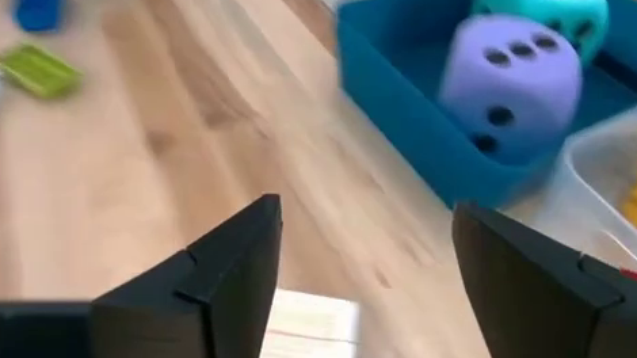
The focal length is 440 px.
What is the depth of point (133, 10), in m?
0.43
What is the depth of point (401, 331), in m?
0.24
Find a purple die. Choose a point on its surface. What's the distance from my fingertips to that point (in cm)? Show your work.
Where the fingertips would meet: at (369, 215), depth ≈ 10.9 cm
Purple die: at (511, 83), depth ≈ 26.6 cm
Forward = object depth - fingertip depth = 26.6 - 10.9 = 15.7 cm
Right of the fingertips ≈ 10.1 cm
Down from the fingertips ≈ -5.3 cm
Distance = √(forward² + right² + down²) = √(15.7² + 10.1² + (-5.3)²) = 19.4 cm
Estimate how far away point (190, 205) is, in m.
0.28
